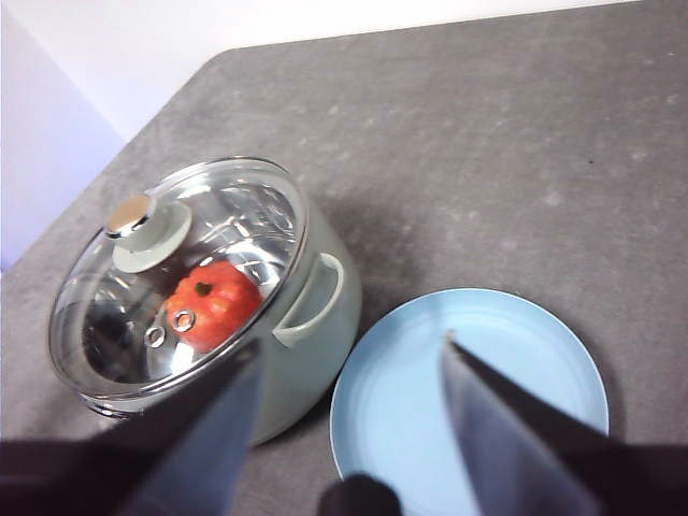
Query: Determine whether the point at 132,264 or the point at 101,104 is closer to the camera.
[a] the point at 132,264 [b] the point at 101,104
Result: a
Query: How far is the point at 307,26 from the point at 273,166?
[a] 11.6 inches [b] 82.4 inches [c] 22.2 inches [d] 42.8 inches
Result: c
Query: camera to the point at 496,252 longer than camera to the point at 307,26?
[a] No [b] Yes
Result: a
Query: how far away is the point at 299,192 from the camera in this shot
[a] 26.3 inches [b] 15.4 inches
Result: b
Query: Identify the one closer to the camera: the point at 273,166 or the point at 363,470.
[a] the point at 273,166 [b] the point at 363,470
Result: b
